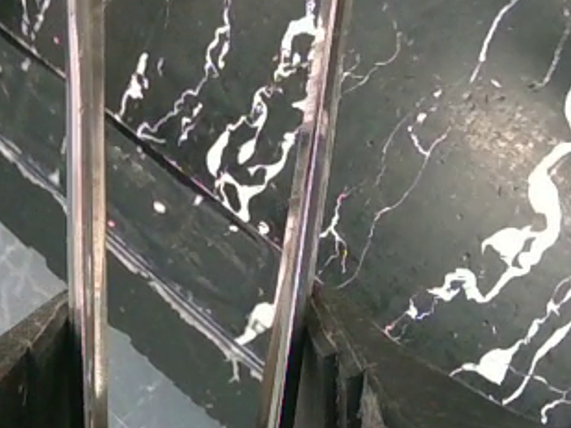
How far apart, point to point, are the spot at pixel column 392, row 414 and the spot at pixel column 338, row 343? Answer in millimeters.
28
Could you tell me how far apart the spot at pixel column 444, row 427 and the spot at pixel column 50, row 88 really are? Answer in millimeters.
418
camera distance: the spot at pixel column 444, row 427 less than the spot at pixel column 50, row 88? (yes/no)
yes
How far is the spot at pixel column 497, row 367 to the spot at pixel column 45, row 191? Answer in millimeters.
294
